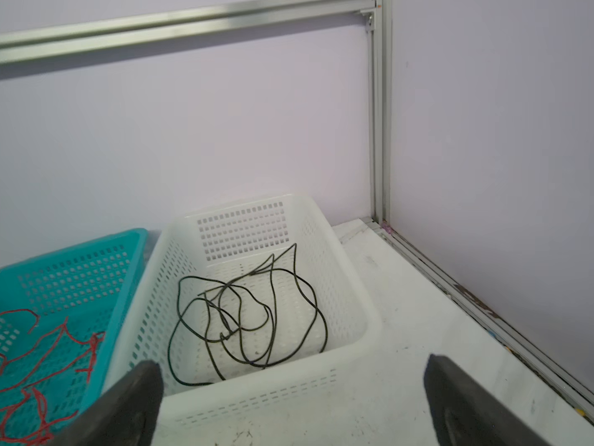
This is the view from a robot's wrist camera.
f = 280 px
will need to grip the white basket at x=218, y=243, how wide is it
approx. 0.261 m
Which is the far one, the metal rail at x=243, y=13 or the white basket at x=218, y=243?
the white basket
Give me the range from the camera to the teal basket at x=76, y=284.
approx. 0.479 m
